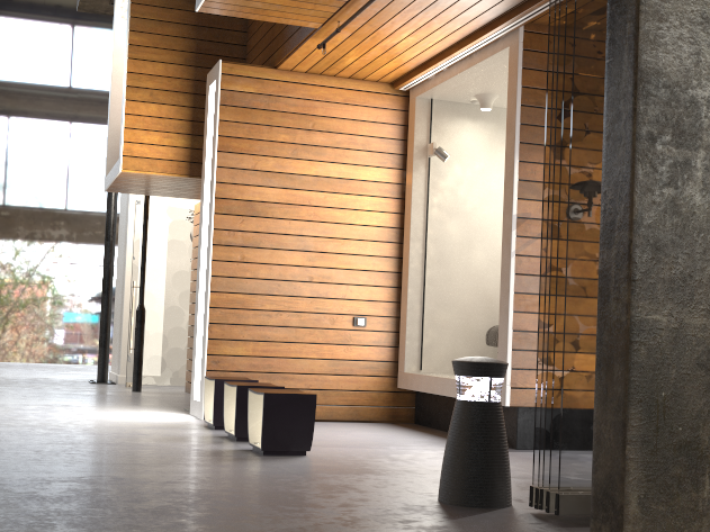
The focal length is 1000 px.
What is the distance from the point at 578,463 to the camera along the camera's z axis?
173 inches

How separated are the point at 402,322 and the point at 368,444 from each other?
203 centimetres

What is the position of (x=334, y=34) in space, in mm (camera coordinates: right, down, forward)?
(-152, -1711, 7405)

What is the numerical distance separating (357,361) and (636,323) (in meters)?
6.32

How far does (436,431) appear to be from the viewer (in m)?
8.37

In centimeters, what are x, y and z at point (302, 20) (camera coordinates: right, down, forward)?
(-39, -180, 737)

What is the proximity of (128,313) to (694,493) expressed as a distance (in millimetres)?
10926

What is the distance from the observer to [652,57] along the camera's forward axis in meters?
2.64

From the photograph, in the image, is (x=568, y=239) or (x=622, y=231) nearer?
(x=622, y=231)

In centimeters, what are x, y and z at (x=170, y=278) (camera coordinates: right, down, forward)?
(-236, 16, 1265)

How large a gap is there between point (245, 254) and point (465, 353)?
7.11ft

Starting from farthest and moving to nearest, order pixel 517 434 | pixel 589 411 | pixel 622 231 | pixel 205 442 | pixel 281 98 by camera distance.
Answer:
pixel 281 98 → pixel 517 434 → pixel 205 442 → pixel 589 411 → pixel 622 231

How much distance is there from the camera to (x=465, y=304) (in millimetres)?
9009

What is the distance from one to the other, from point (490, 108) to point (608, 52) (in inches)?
240

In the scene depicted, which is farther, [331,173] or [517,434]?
[331,173]

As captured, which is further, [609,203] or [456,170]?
[456,170]

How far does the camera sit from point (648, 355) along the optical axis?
2.60m

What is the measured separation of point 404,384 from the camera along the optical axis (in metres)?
8.76

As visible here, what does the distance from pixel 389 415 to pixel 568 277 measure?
4699 mm

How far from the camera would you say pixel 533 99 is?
23.7 ft

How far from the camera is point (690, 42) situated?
269cm

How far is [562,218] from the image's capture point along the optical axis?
4530 mm

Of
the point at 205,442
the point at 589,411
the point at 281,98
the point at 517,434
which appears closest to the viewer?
the point at 589,411
